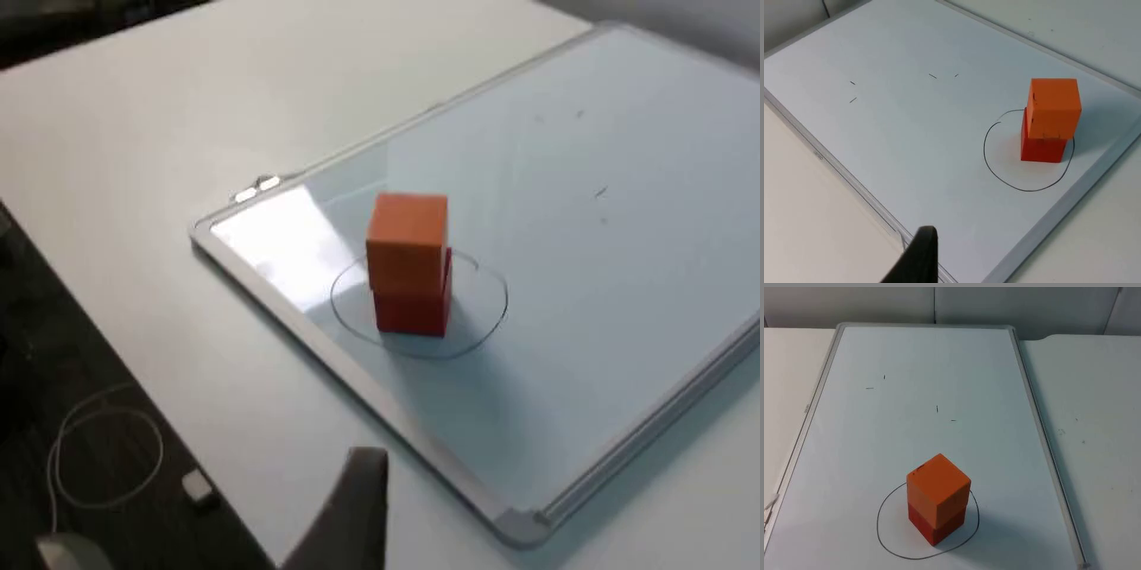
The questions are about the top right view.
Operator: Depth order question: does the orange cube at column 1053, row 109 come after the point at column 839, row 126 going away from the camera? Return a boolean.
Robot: false
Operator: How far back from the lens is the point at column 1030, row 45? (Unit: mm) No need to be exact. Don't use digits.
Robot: six hundred eighteen millimetres
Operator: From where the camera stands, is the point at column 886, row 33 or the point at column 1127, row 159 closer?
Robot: the point at column 1127, row 159
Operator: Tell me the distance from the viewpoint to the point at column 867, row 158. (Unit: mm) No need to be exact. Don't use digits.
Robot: four hundred ninety-six millimetres
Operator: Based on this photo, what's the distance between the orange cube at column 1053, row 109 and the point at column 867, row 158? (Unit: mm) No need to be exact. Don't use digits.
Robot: two hundred fifty-six millimetres
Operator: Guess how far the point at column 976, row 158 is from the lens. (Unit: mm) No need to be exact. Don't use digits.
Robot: four hundred seventy-eight millimetres
